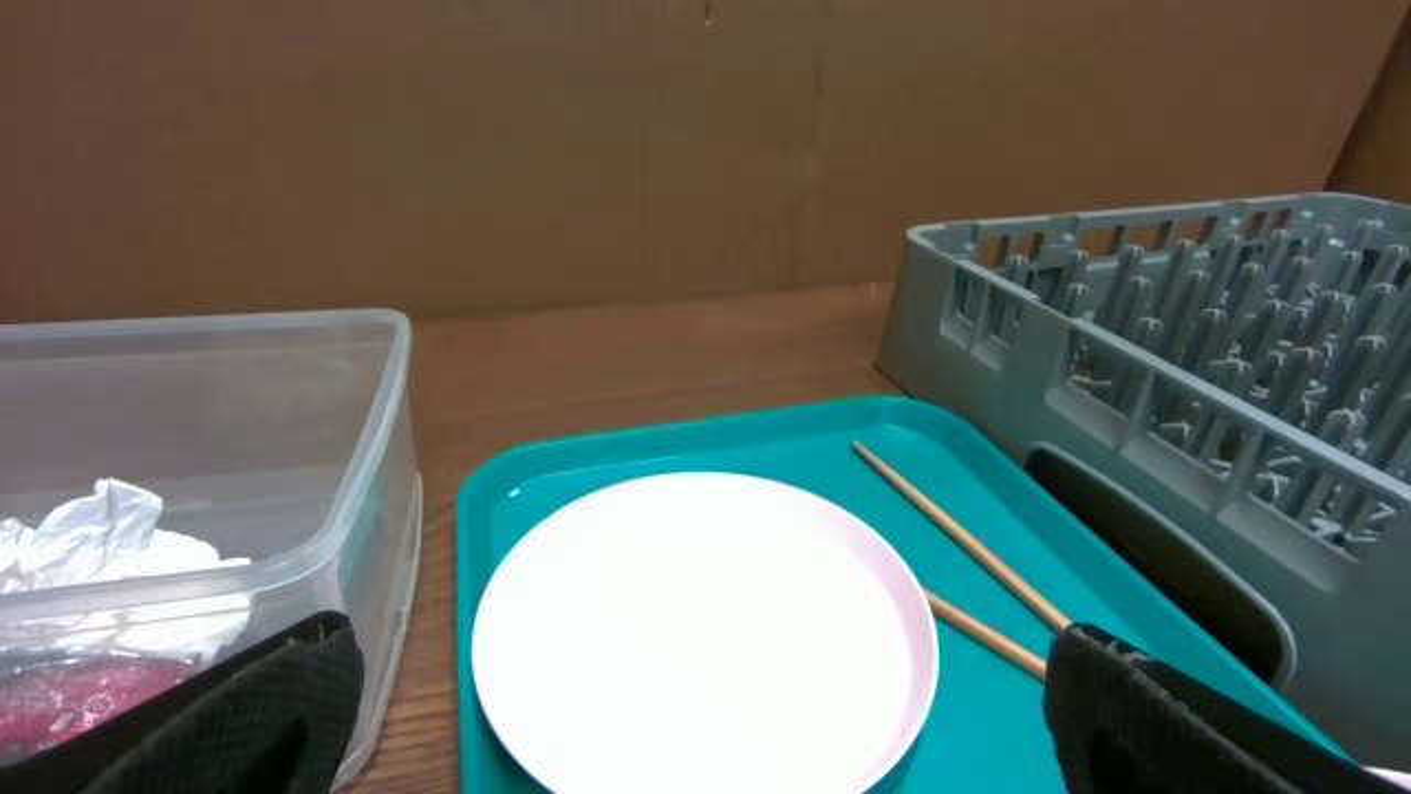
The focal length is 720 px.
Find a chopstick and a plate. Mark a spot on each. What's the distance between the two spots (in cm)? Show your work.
Chopstick: pixel (1002, 572), depth ~ 34.5 cm
Plate: pixel (708, 658), depth ~ 29.5 cm
Offset across the image ~ 14.4 cm
Depth offset = 34.5 - 29.5 = 5.0 cm
Straight-line distance = sqrt(offset across the image**2 + depth offset**2) = sqrt(14.4**2 + 5.0**2) = 15.2 cm
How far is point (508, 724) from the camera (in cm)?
25.0
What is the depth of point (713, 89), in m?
0.564
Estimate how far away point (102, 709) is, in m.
0.232
